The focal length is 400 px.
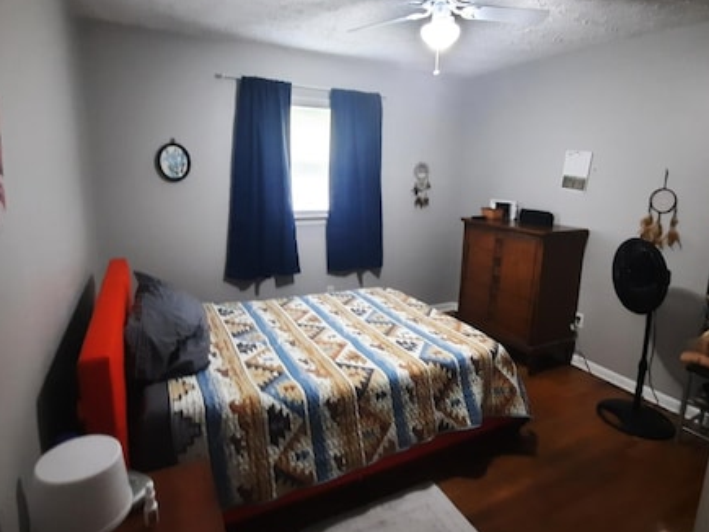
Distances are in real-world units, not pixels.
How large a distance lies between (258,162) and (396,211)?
1.55 metres

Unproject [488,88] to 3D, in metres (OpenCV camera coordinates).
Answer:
(1.36, -1.82, 3.99)

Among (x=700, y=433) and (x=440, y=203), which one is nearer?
(x=700, y=433)

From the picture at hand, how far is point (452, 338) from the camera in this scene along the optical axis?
2485 millimetres

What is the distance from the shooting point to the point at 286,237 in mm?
3661

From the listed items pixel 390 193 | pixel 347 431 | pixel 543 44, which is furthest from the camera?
pixel 390 193

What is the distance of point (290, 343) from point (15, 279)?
143 centimetres

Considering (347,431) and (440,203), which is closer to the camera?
(347,431)

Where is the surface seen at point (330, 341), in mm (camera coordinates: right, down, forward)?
(-145, 437, 2436)

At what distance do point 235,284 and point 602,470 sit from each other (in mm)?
2968

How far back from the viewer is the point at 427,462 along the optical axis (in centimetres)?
236

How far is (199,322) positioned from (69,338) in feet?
1.88

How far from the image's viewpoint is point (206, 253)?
3.50 metres

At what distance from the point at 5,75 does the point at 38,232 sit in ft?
1.76

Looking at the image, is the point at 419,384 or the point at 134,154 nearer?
the point at 419,384

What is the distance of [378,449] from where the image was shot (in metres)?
2.01

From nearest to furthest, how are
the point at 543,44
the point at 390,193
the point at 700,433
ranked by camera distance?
the point at 700,433 < the point at 543,44 < the point at 390,193

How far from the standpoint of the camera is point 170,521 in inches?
46.5

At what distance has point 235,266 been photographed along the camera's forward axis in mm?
3571

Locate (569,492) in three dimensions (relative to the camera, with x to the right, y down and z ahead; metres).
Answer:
(1.12, 1.16, 2.18)

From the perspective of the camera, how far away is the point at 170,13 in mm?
2595

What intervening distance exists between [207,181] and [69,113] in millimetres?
1216

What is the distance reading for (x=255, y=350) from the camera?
229 cm
